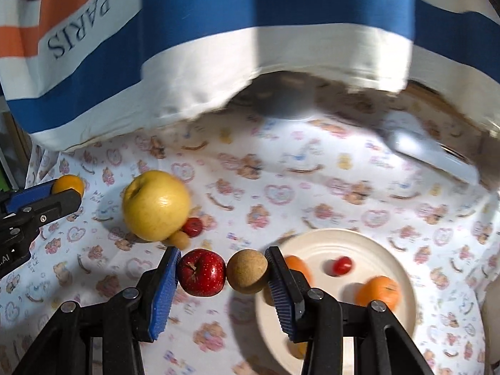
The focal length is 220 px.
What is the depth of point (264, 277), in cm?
10.0
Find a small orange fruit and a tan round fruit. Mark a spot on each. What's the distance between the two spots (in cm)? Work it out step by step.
Small orange fruit: at (68, 181), depth ≈ 14.4 cm
Tan round fruit: at (247, 267), depth ≈ 10.0 cm
Offset across the image ≈ 14.2 cm
Depth offset = 14.4 - 10.0 = 4.4 cm
Distance = √(offset across the image² + depth offset²) = √(14.2² + 4.4²) = 14.9 cm
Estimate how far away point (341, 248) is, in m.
0.24
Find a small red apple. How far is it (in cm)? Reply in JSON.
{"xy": [201, 267], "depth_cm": 10.2}
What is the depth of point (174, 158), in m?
0.29
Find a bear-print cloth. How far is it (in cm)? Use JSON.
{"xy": [261, 180], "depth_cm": 25.9}
